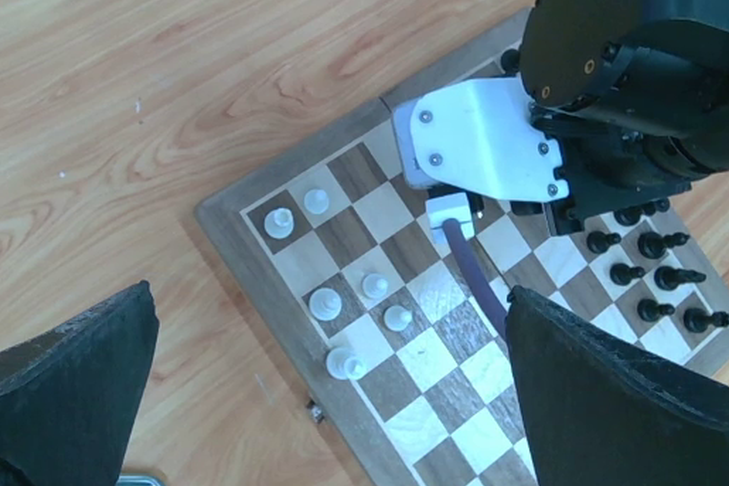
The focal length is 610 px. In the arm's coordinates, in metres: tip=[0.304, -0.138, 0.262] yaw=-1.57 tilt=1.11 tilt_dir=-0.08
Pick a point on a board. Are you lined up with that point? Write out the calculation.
Board: at (428, 415)
Spot straight below the gripper: (270, 335)
Gap right in the picture ~ 0.100 m
Gap up in the picture ~ -0.047 m
Picture right, in the arm's axes = (cos(yaw), sin(yaw)) = (cos(-1.57), sin(-1.57)) = (0.001, -1.000)
Picture up, in the arm's axes = (-sin(yaw), cos(yaw)) = (1.000, 0.001)
Move = gap right * picture right + gap up * picture up = 0.100 * (0.001, -1.000) + (-0.047) * (1.000, 0.001) = (-0.047, -0.100) m
New position = tip + move = (0.304, -0.138) + (-0.047, -0.100) = (0.257, -0.238) m
Distance to move = sqrt((-0.047)**2 + (-0.100)**2) = 0.110 m
Lined up (within 0.02 m)? 0.110 >= 0.02, so no
